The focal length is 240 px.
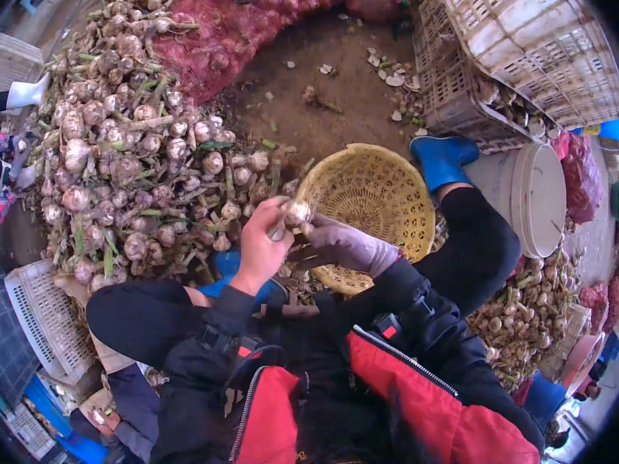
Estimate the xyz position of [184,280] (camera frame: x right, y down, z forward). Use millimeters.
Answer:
(-389, 155, 659)

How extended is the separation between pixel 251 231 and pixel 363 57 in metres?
0.663

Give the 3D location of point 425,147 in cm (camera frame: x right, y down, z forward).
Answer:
(31.5, -22.3, 55.8)

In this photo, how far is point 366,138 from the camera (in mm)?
641

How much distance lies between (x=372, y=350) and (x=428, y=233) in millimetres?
402

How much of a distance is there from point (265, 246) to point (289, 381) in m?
0.180

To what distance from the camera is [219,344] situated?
28.3 cm

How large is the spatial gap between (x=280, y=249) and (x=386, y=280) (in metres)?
0.165

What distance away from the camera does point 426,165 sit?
52.5 centimetres

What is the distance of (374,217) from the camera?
644 millimetres

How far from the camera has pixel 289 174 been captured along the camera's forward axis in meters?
0.645

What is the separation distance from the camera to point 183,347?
27.4cm

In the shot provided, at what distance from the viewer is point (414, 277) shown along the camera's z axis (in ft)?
1.029

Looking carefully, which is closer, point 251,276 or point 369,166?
point 251,276

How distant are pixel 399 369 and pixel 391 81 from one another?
750 millimetres

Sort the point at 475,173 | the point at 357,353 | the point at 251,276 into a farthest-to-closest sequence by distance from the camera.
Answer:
1. the point at 475,173
2. the point at 251,276
3. the point at 357,353

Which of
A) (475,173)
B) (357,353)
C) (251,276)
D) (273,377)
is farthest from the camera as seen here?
(475,173)

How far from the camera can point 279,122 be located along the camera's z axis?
612 mm

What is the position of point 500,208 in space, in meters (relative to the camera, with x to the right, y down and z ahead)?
(0.470, -0.053, 0.441)

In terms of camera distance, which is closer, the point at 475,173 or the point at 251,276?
the point at 251,276

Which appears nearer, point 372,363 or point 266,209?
point 372,363

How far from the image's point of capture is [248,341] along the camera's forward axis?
0.285 m

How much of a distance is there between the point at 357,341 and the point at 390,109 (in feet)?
2.129
